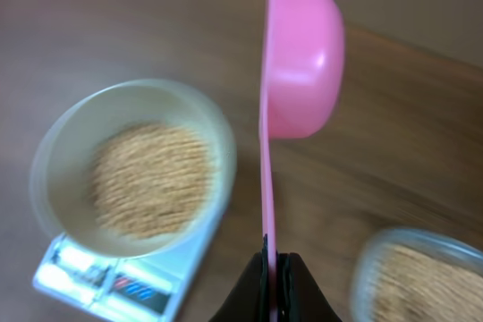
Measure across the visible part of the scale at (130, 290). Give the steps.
Physical size ≈ 17.9 cm
Edges: (35, 287), (197, 268)
Apparent size = √((197 - 35)² + (287 - 268)²) = 163 px
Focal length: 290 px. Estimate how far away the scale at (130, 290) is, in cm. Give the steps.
Depth = focal length · physical size / apparent size = 290 · 17.9 / 163 = 31.8 cm
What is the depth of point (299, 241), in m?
0.342
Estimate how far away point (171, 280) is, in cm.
30.4
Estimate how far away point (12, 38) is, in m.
0.412
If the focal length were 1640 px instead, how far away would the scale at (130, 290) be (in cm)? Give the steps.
Depth = focal length · physical size / apparent size = 1640 · 17.9 / 163 = 180.1 cm
